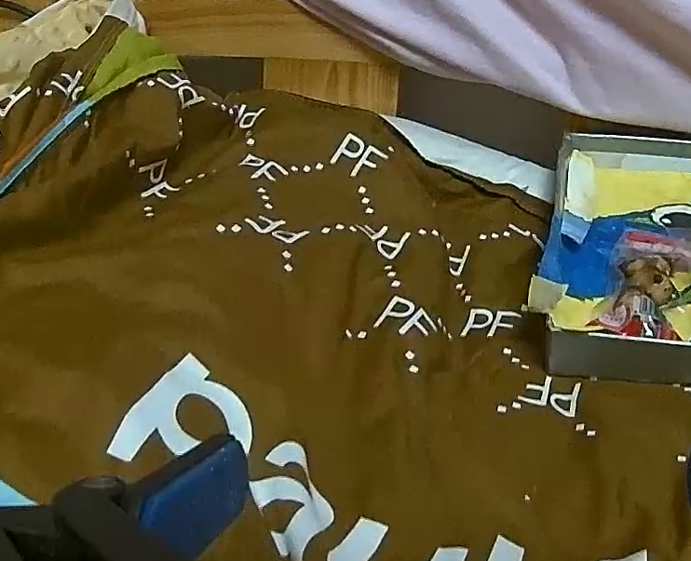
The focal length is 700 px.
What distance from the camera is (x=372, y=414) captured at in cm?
33.4

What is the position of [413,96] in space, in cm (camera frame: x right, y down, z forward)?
(5.6, -15.9, 58.2)

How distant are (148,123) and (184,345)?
0.626 feet

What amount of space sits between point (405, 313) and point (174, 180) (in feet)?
0.598

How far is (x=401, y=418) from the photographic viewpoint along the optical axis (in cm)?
33.5

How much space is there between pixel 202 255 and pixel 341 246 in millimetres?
92

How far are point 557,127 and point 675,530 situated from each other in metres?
0.381

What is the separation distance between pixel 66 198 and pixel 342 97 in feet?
0.939

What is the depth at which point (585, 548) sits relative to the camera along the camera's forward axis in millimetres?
266

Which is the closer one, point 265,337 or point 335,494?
point 335,494

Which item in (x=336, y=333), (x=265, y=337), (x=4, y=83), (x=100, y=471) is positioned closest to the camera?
(x=100, y=471)

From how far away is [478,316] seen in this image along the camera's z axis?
0.431 m

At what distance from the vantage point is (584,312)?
393 millimetres

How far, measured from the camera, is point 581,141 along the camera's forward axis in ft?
1.777

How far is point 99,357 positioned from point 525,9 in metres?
0.406

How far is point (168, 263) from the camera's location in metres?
0.352

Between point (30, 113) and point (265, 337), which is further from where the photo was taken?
point (30, 113)

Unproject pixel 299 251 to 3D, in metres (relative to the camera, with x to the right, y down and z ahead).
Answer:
(-0.027, -0.017, 0.401)

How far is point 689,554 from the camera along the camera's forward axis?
9.95 inches

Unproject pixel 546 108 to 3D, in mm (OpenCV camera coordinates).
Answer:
(167, -147, 555)

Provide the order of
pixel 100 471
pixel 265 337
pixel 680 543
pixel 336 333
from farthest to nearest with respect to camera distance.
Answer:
pixel 336 333 > pixel 265 337 > pixel 680 543 > pixel 100 471

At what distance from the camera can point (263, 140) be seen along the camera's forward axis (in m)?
0.482
